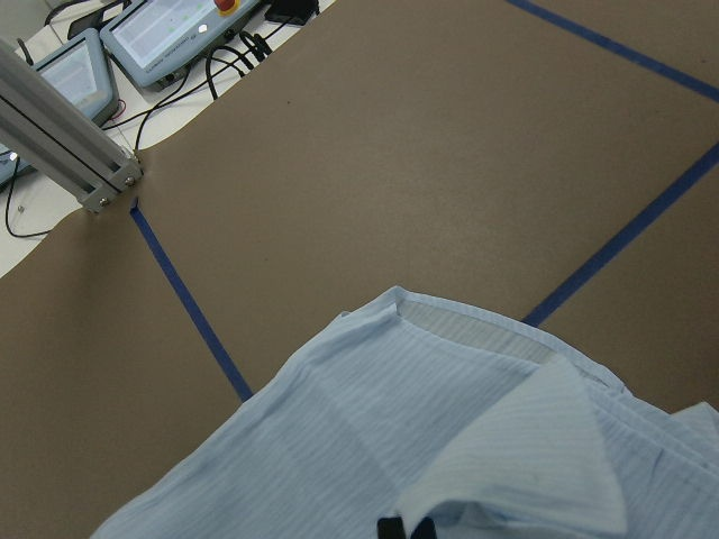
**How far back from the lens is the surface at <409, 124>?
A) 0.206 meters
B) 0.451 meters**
B

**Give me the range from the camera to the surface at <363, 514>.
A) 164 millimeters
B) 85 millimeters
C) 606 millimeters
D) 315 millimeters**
D

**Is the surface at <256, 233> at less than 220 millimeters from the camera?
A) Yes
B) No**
B

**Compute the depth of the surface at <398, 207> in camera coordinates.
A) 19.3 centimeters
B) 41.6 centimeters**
B

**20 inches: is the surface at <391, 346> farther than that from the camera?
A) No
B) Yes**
A

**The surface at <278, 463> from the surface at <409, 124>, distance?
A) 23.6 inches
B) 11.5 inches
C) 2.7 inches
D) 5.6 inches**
B

